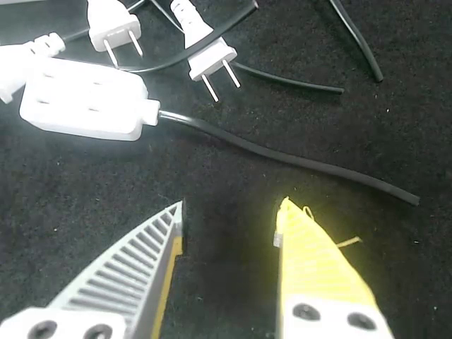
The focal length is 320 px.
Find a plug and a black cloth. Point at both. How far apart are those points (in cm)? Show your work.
Plug: pixel (115, 27), depth ≈ 15.0 cm
Black cloth: pixel (74, 192), depth ≈ 15.4 cm
Offset in the image plane ≈ 8.0 cm
Depth offset = 15.4 − 15.0 = 0.4 cm
Total distance = √(offset in the image plane² + depth offset²) = √(8.0² + 0.4²) = 8.0 cm
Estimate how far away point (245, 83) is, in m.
0.167
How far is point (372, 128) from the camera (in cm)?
16.6
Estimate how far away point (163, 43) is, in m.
0.167
